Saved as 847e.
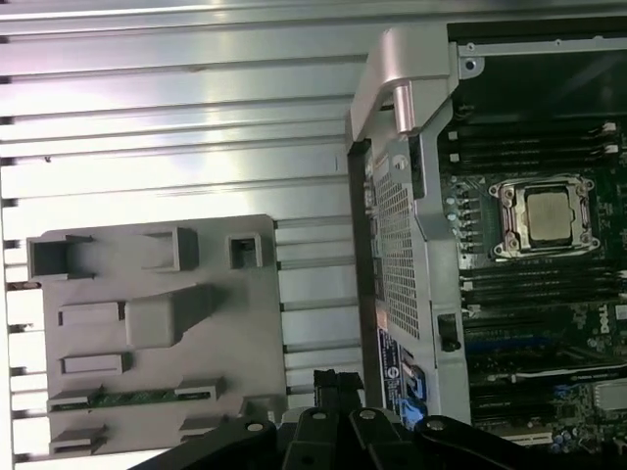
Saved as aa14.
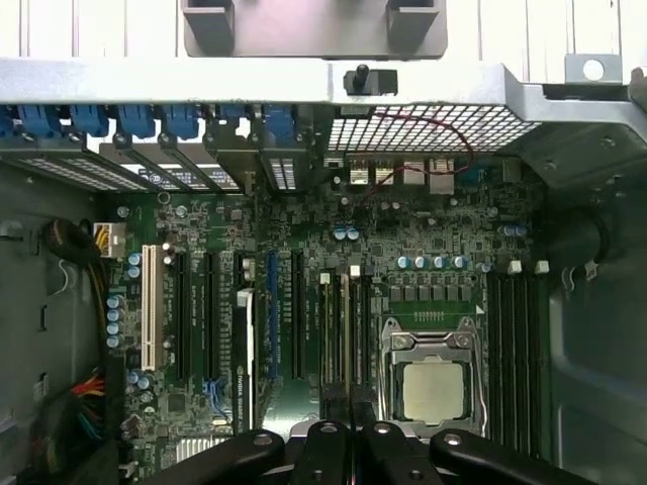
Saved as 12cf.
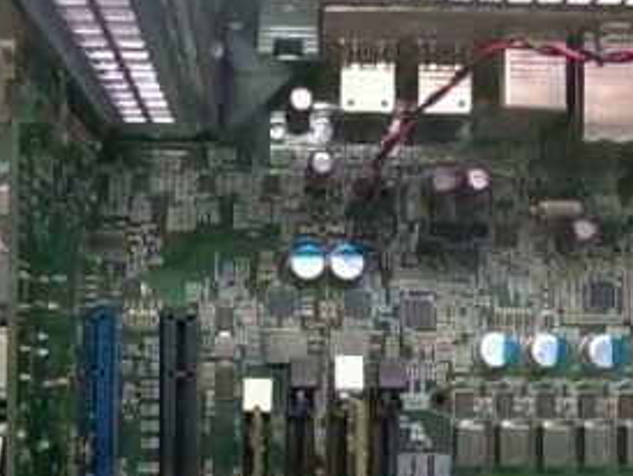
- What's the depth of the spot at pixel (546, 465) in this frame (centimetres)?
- That's 21.7 centimeters.
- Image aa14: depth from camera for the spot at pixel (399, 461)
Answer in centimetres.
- Maybe 9.0 centimeters.
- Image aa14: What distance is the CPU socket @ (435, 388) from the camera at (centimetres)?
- I'd estimate 28.4 centimeters.
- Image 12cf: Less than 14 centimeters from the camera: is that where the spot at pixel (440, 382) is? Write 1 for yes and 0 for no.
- 0
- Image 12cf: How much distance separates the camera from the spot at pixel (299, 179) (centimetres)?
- Depth: 22.8 centimeters.
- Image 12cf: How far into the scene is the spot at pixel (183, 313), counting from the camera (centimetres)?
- Roughly 21.7 centimeters.
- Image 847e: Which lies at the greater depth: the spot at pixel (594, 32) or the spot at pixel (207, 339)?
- The spot at pixel (207, 339) is the more distant one.
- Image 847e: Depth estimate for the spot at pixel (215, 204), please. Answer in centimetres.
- Maybe 37.1 centimeters.
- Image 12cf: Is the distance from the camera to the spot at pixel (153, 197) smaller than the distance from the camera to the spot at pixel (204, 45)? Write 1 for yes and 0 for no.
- 0
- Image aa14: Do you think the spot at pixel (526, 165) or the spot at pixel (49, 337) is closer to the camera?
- Should be the spot at pixel (49, 337).
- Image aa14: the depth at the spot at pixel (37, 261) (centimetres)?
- 22.1 centimeters.
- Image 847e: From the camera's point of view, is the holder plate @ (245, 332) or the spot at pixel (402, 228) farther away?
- Looks like the holder plate @ (245, 332).
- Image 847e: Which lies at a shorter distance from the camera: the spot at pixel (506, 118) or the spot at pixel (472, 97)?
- That would be the spot at pixel (472, 97).
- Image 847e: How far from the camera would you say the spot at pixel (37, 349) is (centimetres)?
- Somewhere near 36.0 centimeters.
